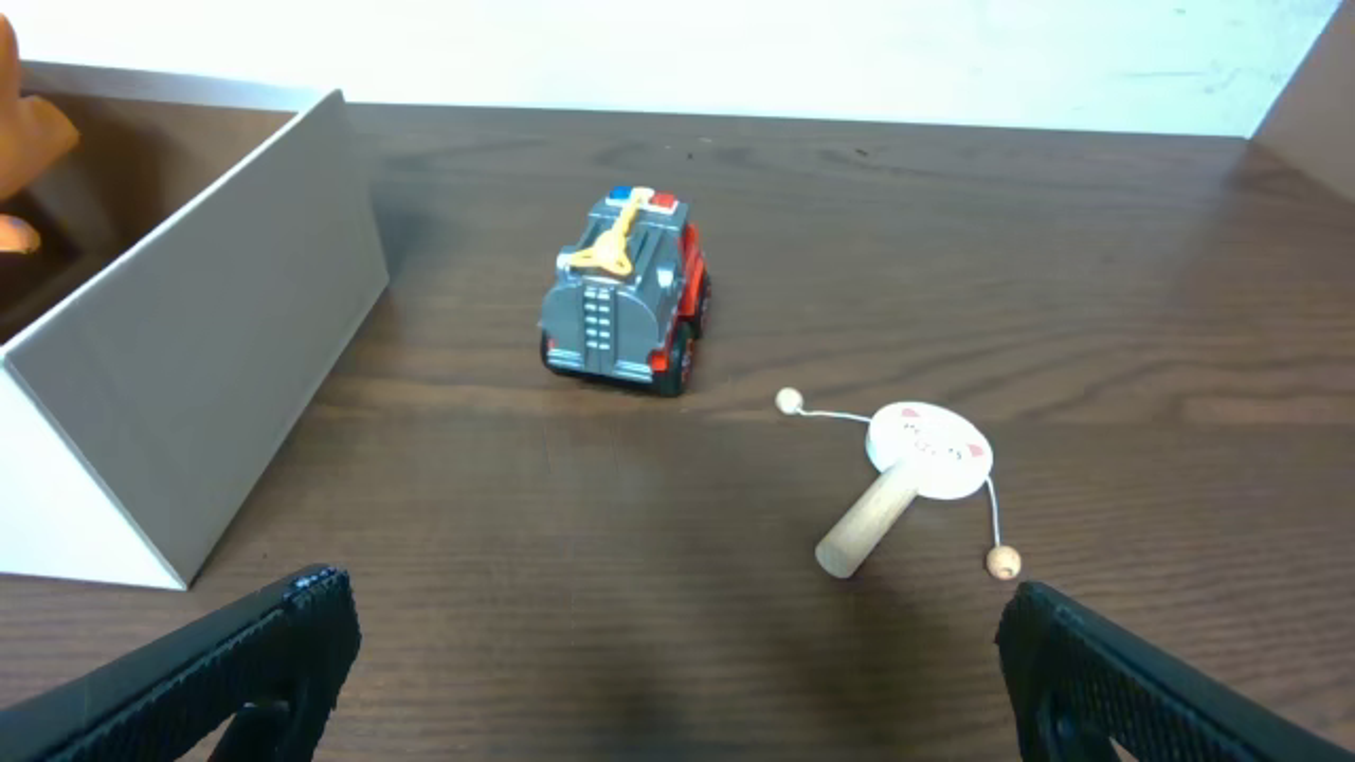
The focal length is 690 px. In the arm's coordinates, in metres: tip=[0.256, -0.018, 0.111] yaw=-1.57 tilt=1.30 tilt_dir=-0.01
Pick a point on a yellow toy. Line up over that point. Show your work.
Yellow toy: pixel (39, 136)
Going straight down, the gripper lands: below the image
Gap right in the image ≈ -0.249 m
Gap up in the image ≈ 0.215 m
Image right, in the arm's axes = (cos(yaw), sin(yaw)) = (cos(-1.57), sin(-1.57)) = (0.001, -1.000)
Image up, in the arm's axes = (-sin(yaw), cos(yaw)) = (1.000, 0.001)
Move = gap right × image right + gap up × image up = -0.249 × (0.001, -1.000) + 0.215 × (1.000, 0.001) = (0.215, 0.249) m
Target = tip + move = (0.256, -0.018) + (0.215, 0.249) = (0.471, 0.231) m
Distance to move = √(0.215² + 0.249²) = 0.329 m
Already lined up (within 0.02 m)? 0.329 ≥ 0.02, so no
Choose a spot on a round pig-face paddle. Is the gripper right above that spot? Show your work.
Round pig-face paddle: pixel (928, 451)
Going straight down, the gripper lands: below the image
Gap right in the image ≈ 0.102 m
Gap up in the image ≈ 0.140 m
Image right, in the arm's axes = (cos(yaw), sin(yaw)) = (cos(-1.57), sin(-1.57)) = (0.001, -1.000)
Image up, in the arm's axes = (-sin(yaw), cos(yaw)) = (1.000, 0.001)
Move = gap right × image right + gap up × image up = 0.102 × (0.001, -1.000) + 0.140 × (1.000, 0.001) = (0.140, -0.102) m
Target = tip + move = (0.256, -0.018) + (0.140, -0.102) = (0.396, -0.120) m
Distance to move = √(0.140² + (-0.102)²) = 0.173 m
Lined up (within 0.02 m)? 0.173 ≥ 0.02, so no
